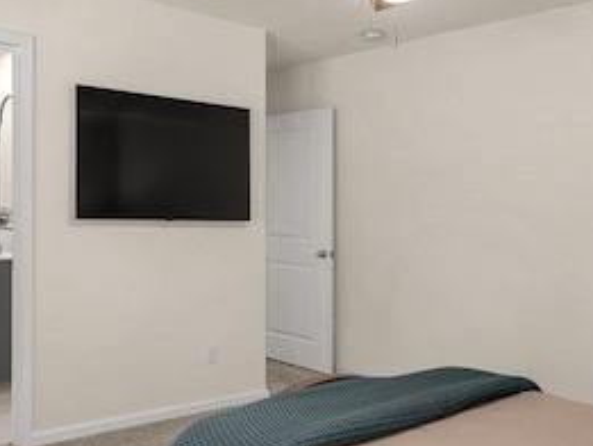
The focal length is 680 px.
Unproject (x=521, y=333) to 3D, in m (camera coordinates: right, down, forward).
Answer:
(1.27, 0.65, 4.41)

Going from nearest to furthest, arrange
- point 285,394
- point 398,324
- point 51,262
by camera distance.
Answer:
1. point 285,394
2. point 51,262
3. point 398,324

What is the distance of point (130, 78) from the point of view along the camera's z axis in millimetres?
3710

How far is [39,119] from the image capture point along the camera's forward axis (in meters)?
3.30

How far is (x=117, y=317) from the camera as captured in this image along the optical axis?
3656 millimetres

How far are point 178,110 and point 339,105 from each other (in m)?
1.65

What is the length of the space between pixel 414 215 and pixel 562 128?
103cm

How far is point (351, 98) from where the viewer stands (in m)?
5.14

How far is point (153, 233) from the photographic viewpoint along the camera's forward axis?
3842 mm

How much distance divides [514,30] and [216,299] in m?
2.40

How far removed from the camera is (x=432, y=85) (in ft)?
15.6

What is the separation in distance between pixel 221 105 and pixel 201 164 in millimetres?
412

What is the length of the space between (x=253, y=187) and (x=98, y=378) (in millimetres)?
1556

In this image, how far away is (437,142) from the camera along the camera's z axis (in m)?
4.74

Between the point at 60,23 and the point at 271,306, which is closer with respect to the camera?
the point at 60,23

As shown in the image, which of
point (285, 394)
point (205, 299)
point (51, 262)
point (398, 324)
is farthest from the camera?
point (398, 324)

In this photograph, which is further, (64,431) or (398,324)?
(398,324)

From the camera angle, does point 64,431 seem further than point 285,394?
Yes

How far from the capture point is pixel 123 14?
3661mm

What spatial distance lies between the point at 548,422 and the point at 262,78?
2.86m

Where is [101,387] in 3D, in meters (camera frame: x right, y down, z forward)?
(-1.06, 0.90, 3.58)

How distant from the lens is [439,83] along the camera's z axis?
15.5 feet

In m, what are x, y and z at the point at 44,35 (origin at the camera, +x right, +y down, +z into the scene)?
(-1.29, -0.97, 3.31)
